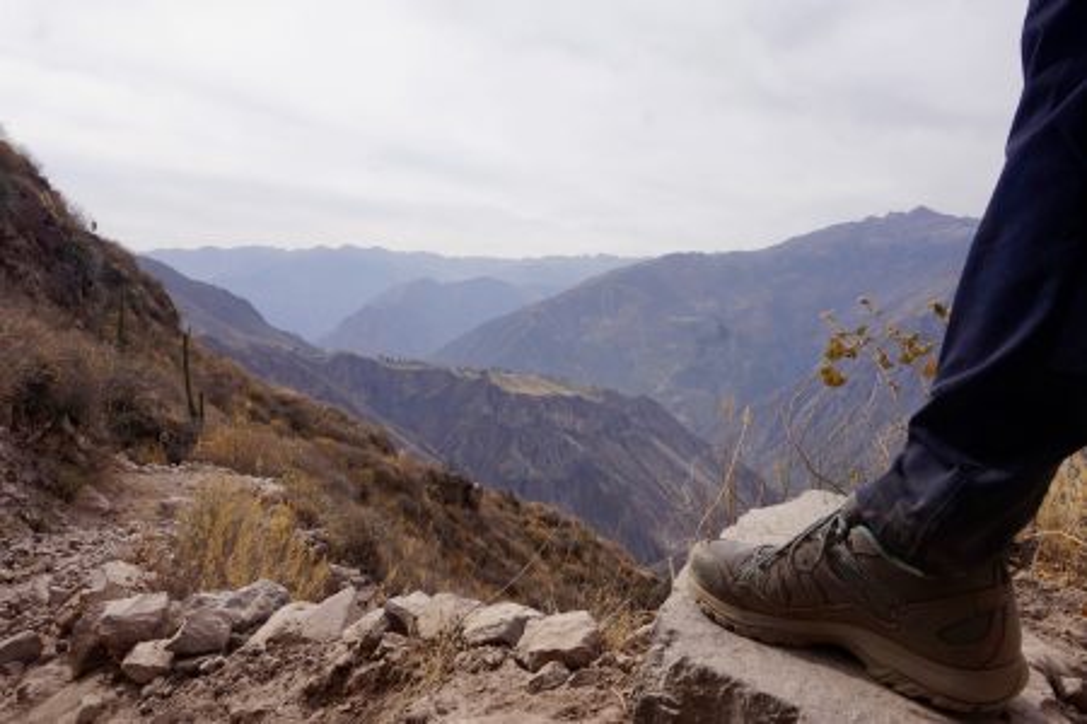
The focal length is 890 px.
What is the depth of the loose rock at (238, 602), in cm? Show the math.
Edges: (187, 609), (285, 588)
True span ≈ 35.1 cm
Span in pixels = sqrt((285 - 187)^2 + (609 - 588)^2) = 100 px
Distance from the camera = focal length * true span / span in pixels = 890 * 35.1 / 100 = 312.4 cm
